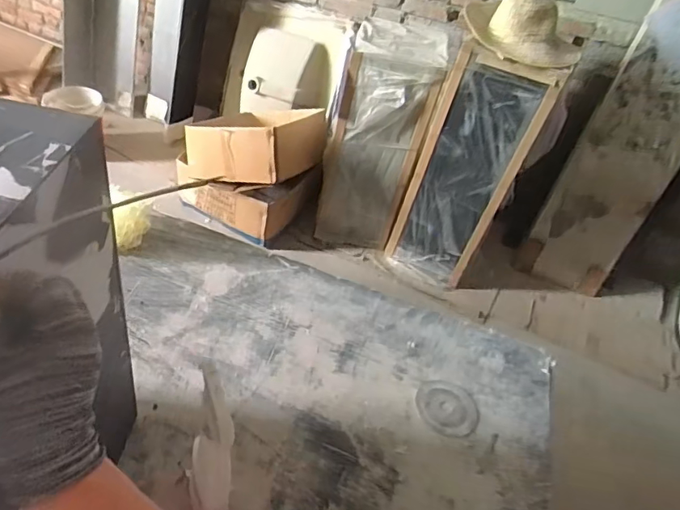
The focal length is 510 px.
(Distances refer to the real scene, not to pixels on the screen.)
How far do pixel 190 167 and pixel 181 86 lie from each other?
62.0 cm

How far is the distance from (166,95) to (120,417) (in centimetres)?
189.1

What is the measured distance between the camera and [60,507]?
285mm

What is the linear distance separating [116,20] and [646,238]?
2350 millimetres

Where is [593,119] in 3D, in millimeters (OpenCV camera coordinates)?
(817, -449, 1816)

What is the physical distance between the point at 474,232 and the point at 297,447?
1.264m

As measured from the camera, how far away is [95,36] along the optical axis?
2.281 metres

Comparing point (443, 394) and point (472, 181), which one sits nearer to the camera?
point (443, 394)

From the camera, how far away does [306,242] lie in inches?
83.22

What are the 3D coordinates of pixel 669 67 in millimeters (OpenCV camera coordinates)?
(959, -558, 1665)

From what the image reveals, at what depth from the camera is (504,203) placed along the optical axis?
1772 millimetres

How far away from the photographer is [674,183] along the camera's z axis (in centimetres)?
178.4

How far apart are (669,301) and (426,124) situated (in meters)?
1.129

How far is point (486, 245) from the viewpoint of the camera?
7.301 feet

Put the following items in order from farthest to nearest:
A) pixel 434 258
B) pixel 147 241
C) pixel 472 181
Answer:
pixel 434 258 → pixel 472 181 → pixel 147 241

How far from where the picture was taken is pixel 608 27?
173.7 centimetres

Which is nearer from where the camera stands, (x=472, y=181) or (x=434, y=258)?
(x=472, y=181)

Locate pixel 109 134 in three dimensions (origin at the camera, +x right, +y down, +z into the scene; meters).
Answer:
(-1.120, -0.585, 2.345)

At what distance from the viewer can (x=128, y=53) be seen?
234.4 centimetres

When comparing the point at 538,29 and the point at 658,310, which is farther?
the point at 658,310

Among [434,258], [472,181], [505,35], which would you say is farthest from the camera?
[434,258]

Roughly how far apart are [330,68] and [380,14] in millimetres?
273

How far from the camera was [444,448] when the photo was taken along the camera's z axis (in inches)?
32.06
